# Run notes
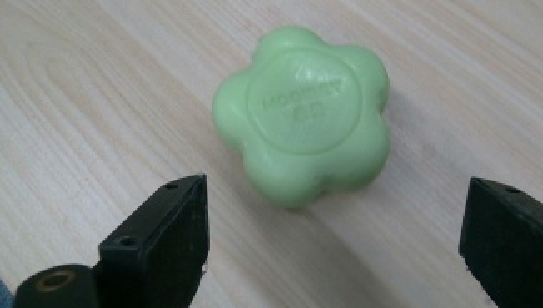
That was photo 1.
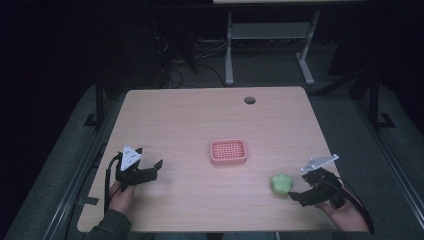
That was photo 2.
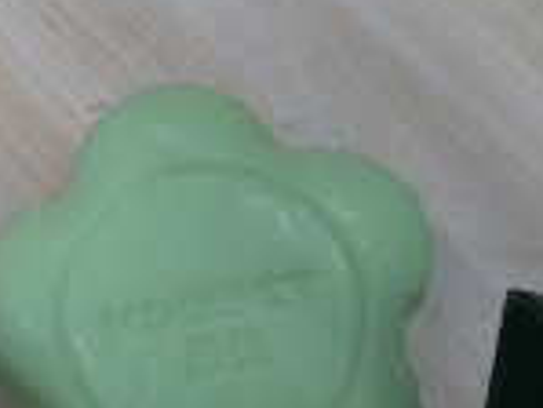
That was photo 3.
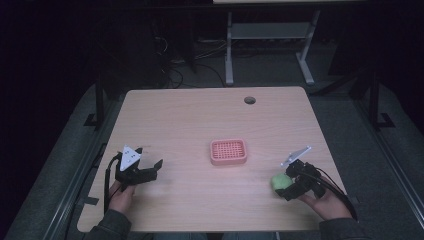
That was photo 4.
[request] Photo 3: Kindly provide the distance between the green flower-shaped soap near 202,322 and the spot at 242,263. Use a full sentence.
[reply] The straight-line distance between the green flower-shaped soap near 202,322 and the spot at 242,263 is 0.9 centimetres.
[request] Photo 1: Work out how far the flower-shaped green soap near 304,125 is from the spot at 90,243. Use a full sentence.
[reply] Between the flower-shaped green soap near 304,125 and the spot at 90,243, the distance is 10.2 centimetres.
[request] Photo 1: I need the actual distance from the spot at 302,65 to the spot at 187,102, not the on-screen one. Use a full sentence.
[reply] The distance of the spot at 302,65 from the spot at 187,102 is about 6.3 centimetres.
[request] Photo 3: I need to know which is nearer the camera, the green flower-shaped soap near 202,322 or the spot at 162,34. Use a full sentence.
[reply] Checking the green flower-shaped soap near 202,322 against the spot at 162,34, the one with less depth is the green flower-shaped soap near 202,322.
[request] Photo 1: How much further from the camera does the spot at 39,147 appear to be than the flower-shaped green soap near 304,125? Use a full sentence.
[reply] Seen from the camera, the spot at 39,147 lies further off than the flower-shaped green soap near 304,125 by about 4.6 centimetres.
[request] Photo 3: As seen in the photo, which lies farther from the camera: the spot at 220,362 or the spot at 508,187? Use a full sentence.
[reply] As for the spot at 220,362 and the spot at 508,187, the farther away is the spot at 508,187.
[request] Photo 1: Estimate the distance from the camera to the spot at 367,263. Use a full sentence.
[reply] Measured from the camera, the spot at 367,263 is 14.0 centimetres away.
